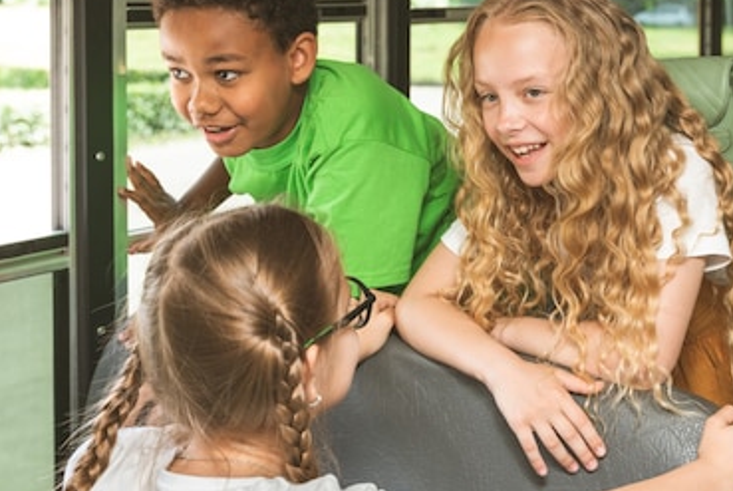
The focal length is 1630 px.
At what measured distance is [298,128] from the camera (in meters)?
2.53

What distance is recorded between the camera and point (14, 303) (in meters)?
2.64

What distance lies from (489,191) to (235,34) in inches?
17.6

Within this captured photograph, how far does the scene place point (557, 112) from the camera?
85.2 inches

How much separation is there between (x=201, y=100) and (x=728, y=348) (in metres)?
0.85

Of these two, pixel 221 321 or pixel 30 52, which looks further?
pixel 30 52

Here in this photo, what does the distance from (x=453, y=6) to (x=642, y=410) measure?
192cm

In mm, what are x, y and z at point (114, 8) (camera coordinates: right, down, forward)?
(-405, -379, 2650)

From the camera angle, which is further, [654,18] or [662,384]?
[654,18]

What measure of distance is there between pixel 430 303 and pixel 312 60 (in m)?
0.52

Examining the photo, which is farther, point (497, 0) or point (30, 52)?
point (30, 52)

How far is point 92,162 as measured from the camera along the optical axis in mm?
2672

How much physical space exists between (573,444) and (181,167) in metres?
1.28

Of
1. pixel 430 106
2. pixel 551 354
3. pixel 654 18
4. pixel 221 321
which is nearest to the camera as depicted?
pixel 221 321

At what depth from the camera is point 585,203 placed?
2124mm

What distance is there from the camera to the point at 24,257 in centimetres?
264

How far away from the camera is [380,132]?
249 cm

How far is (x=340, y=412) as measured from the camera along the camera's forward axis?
7.14 feet

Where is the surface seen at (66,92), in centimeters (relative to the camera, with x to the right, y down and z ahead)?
(-48, -25, 266)

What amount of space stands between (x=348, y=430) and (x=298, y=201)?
0.49m

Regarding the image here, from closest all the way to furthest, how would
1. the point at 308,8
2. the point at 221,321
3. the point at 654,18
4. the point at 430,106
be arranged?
the point at 221,321 → the point at 308,8 → the point at 430,106 → the point at 654,18

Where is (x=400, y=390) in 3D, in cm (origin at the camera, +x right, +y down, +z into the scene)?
(4, 19, 211)

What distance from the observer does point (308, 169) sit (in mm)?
2486
